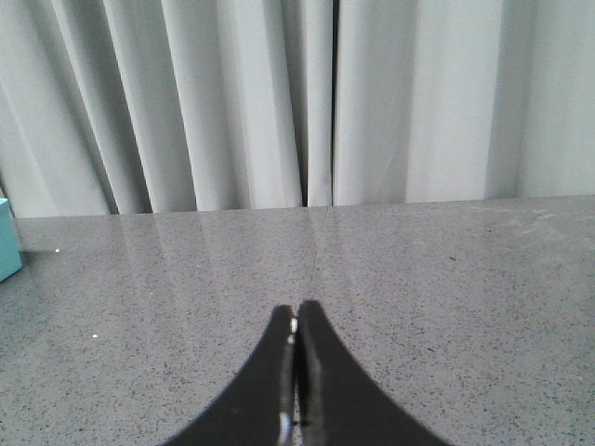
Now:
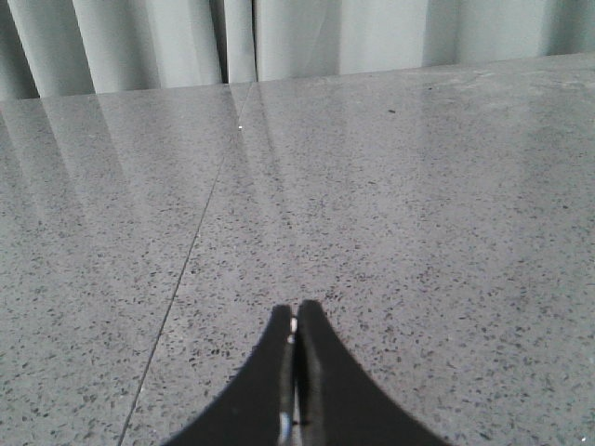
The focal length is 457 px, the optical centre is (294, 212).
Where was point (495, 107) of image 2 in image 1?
[549, 262]
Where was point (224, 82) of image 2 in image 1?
[304, 205]
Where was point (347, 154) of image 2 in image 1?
[410, 311]
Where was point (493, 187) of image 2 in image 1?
[536, 368]
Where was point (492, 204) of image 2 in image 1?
[533, 390]
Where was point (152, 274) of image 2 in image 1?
hidden
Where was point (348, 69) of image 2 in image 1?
[414, 197]
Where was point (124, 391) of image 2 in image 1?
out of view
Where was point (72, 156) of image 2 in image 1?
[185, 289]
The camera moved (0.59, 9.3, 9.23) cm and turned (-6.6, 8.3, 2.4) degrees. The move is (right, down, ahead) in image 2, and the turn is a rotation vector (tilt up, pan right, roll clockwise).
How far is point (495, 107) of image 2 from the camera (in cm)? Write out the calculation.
In image 1: (549, 262)
Lens distortion: small
Corrected for the turn = (549, 262) rotated by (6.6, -8.3, -2.4) degrees = (468, 199)
Parallax in y = 199 − 107 = 92 px
Pixels from centre = 199 − 212 = -13 px
Depth = (focal length × move down − pixels from centre × move ahead) / parallax = (457 × 9.3 − (-13) × 9.23) / 92 = (4250.1 − (-119.99)) / 92 = 4370.09 / 92 = 47.5 cm
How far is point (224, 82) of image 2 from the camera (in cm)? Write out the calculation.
In image 1: (304, 205)
Lens distortion: small
Corrected for the turn = (304, 205) rotated by (6.6, -8.3, -2.4) degrees = (236, 153)
Parallax in y = 153 − 82 = 71 px
Pixels from centre = 153 − 212 = -59 px
Depth = (focal length × move down − pixels from centre × move ahead) / parallax = (457 × 9.3 − (-59) × 9.23) / 71 = (4250.1 − (-544.57)) / 71 = 4794.67 / 71 = 67.5 cm
